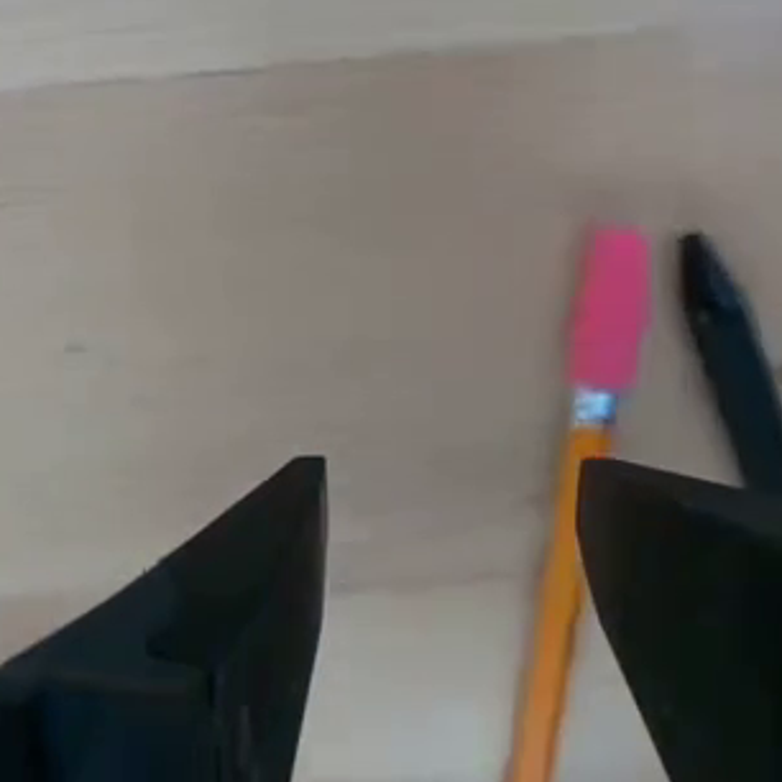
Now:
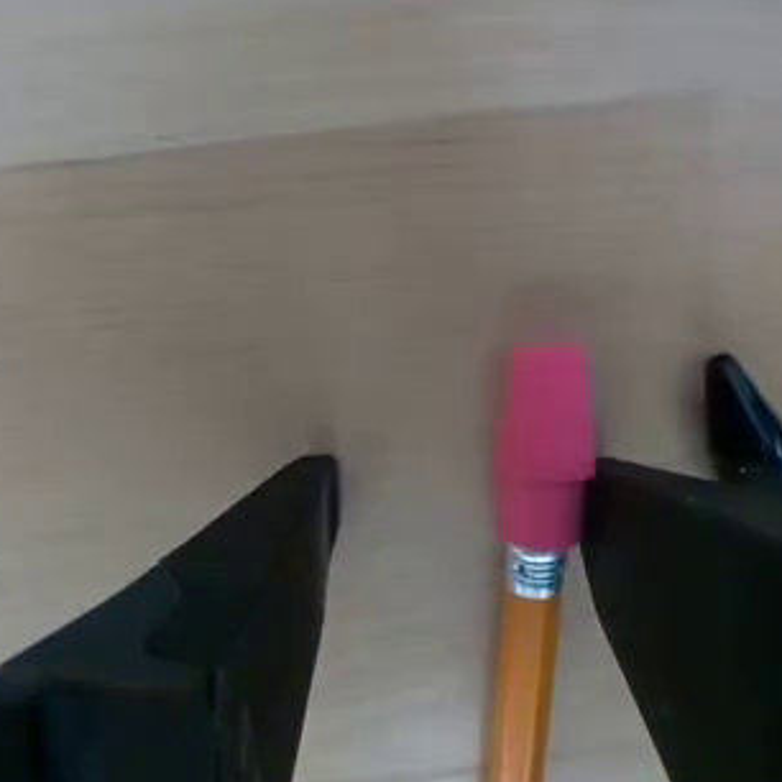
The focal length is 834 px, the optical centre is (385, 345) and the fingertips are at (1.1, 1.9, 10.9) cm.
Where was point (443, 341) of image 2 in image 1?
[497, 216]
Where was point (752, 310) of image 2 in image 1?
[725, 195]
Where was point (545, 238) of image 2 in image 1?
[571, 137]
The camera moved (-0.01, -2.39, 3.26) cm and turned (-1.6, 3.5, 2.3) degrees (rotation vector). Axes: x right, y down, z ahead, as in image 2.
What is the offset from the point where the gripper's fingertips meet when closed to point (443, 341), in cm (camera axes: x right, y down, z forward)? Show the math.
In image 1: (497, 216)
Lens distortion: small
With the camera's turn undone = (497, 216) rotated by (1.6, -3.5, -2.3) degrees = (440, 190)
Disparity in y = 190 − 341 = -151 px
Pixels from centre = 190 − 345 = -155 px
Depth = (focal length × move down − pixels from centre × move ahead) / disparity = (834 × (-2.39) − (-155) × 3.26) / (-151) = (-1993.26 − (-505.3)) / (-151) = -1487.96 / (-151) = 9.9 cm
Right of the camera = (x − centre x) × depth / focal length = (443 − 385) × 9.9 / 834 = 0.7 cm
Down from the camera = (y − centre y) × depth / focal length = (341 − 345) × 9.9 / 834 = 0.0 cm
Offset = (right, down, depth) − fingertips = (0.7, 0.0, 9.9) − (1.1, 1.9, 10.9) = (-0.4, -1.9, -1.0) cm
Between the fingers? no
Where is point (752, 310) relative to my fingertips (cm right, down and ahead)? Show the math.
In image 1: (725, 195)
Lens distortion: small
With the camera's turn undone = (725, 195) rotated by (1.6, -3.5, -2.3) degrees = (662, 162)
Disparity in y = 162 − 310 = -148 px
Pixels from centre = 162 − 345 = -183 px
Depth = (focal length × move down − pixels from centre × move ahead) / disparity = (834 × (-2.39) − (-183) × 3.26) / (-148) = (-1993.26 − (-596.58)) / (-148) = -1396.68 / (-148) = 9.4 cm
Right of the camera = (x − centre x) × depth / focal length = (752 − 385) × 9.4 / 834 = 4.1 cm
Down from the camera = (y − centre y) × depth / focal length = (310 − 345) × 9.4 / 834 = -0.4 cm
Offset = (right, down, depth) − fingertips = (4.1, -0.4, 9.4) − (1.1, 1.9, 10.9) = (3.0, -2.3, -1.5) cm
Between the fingers? no
